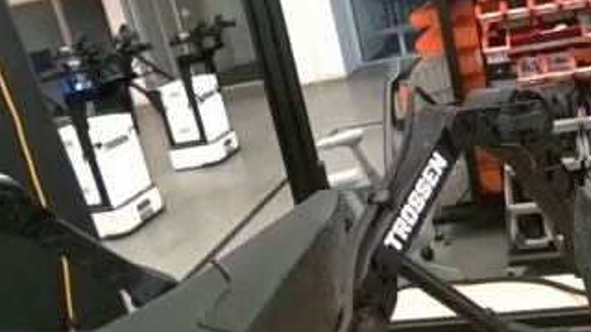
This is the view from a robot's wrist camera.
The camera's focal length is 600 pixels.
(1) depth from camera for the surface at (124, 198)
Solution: The surface at (124, 198) sits 13.5 ft from the camera.
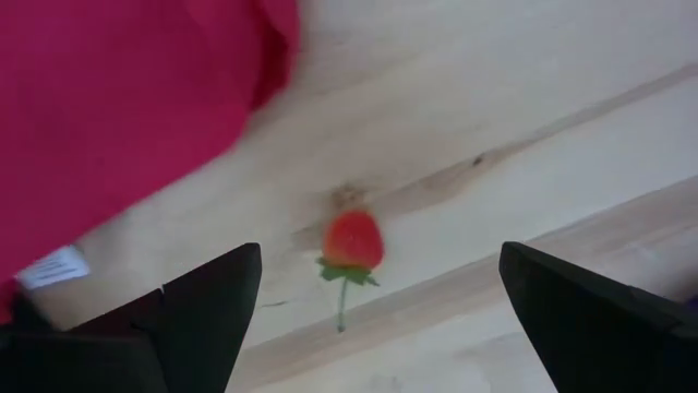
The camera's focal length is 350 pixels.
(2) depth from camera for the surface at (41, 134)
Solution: The surface at (41, 134) sits 0.4 ft from the camera.
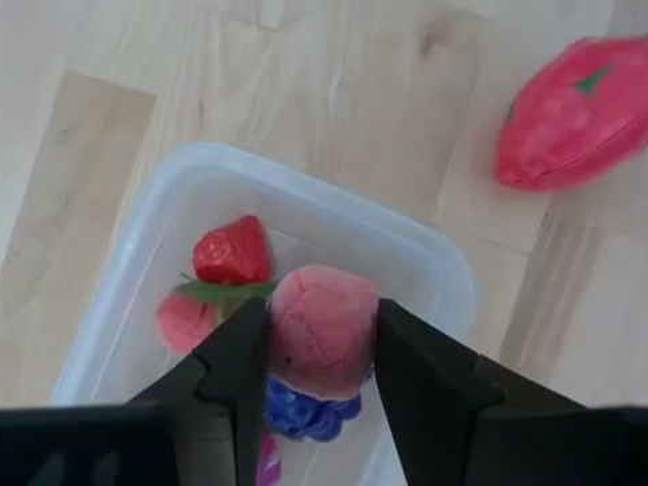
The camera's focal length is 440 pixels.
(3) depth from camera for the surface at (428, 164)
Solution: The surface at (428, 164) sits 0.7 ft from the camera.
